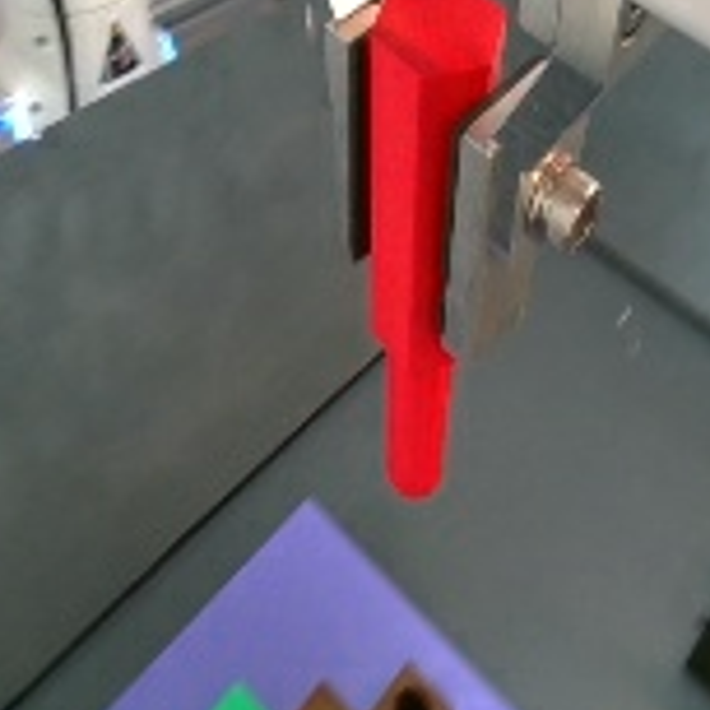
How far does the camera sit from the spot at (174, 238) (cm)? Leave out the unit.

48.7

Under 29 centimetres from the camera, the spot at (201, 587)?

nope

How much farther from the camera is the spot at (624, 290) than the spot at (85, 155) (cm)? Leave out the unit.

16.8

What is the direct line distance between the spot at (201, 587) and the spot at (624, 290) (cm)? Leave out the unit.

40.2

